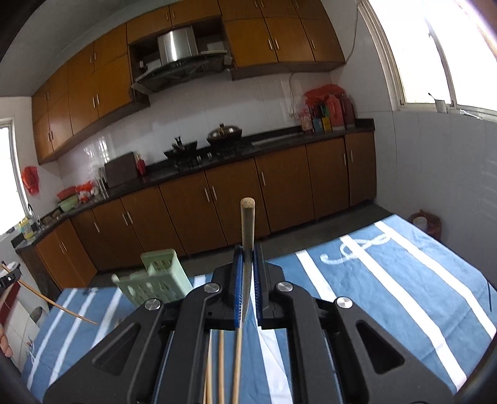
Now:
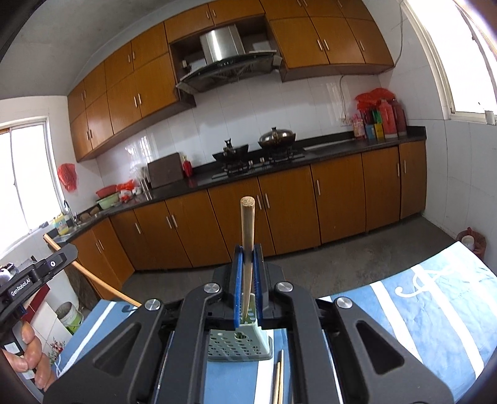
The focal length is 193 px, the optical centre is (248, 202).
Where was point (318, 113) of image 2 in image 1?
[266, 110]
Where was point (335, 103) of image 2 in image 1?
[284, 99]
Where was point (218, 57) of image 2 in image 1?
[173, 58]
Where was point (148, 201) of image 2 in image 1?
[105, 200]
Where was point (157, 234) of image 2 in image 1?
[115, 232]
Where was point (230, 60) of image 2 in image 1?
[182, 60]
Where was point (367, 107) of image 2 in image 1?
[315, 102]
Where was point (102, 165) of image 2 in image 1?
[62, 167]
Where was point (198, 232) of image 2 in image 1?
[152, 227]
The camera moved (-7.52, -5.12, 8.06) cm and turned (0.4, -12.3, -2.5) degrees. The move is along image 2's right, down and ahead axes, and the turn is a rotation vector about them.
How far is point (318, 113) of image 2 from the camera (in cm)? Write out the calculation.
Same point in image 1: (266, 110)
Lens distortion: too large to triangulate
Estimated depth ~ 168.3 cm
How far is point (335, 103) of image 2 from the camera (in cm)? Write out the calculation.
Same point in image 1: (284, 99)
Lens distortion: too large to triangulate
Estimated depth ~ 162.2 cm
